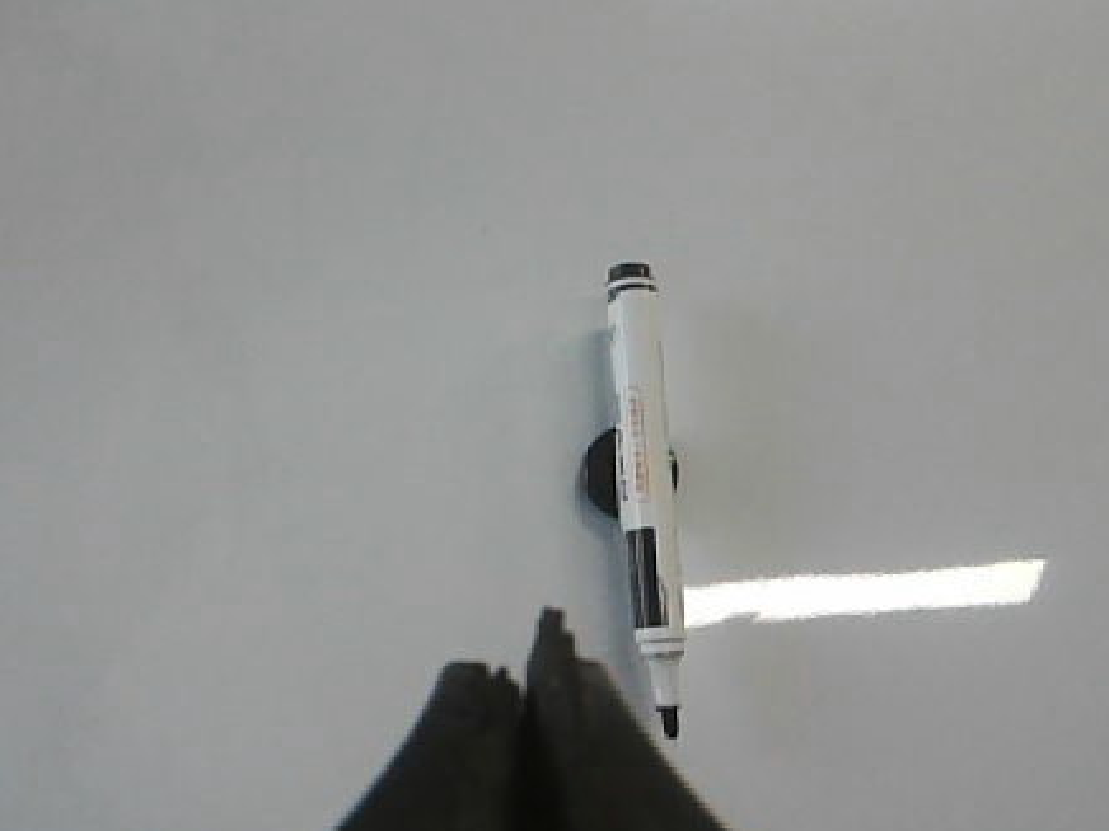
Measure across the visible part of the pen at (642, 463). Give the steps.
Physical span ≈ 13.8 cm
Endpoints: (627, 262), (664, 733)
Span in pixels = √((664 − 627)² + (733 − 262)²) = 472 px
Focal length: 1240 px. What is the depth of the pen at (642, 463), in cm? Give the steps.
Depth = focal length × physical span / span in pixels = 1240 × 13.8 / 472 = 36.3 cm
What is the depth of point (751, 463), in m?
0.383
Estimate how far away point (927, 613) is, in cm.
37.3
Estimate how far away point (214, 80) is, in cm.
41.3
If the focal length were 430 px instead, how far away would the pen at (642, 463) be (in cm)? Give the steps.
Depth = focal length × physical span / span in pixels = 430 × 13.8 / 472 = 12.6 cm
